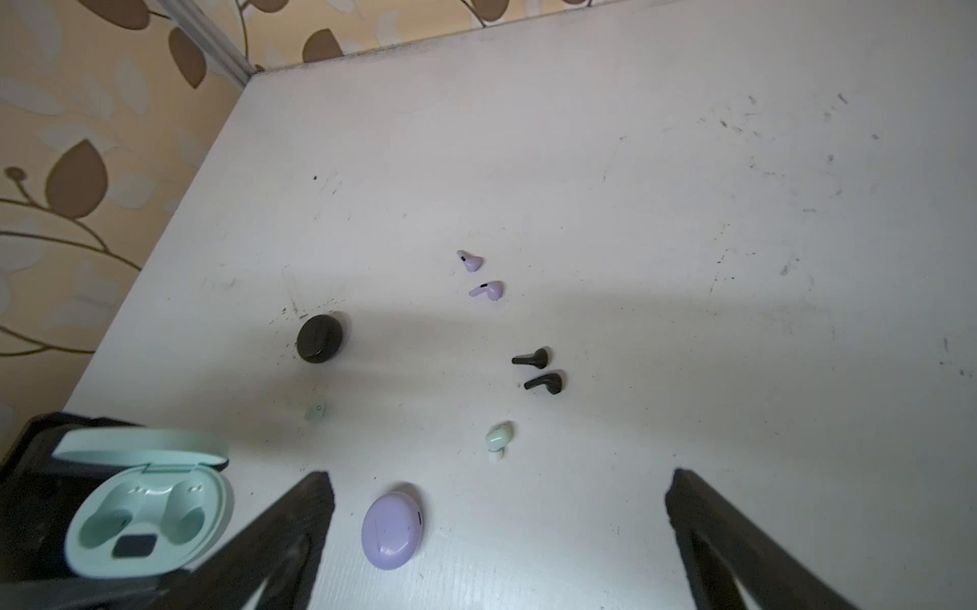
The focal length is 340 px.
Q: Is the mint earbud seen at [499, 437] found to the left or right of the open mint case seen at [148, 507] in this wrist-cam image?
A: Right.
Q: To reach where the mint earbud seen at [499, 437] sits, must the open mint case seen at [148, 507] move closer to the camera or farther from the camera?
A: Farther.
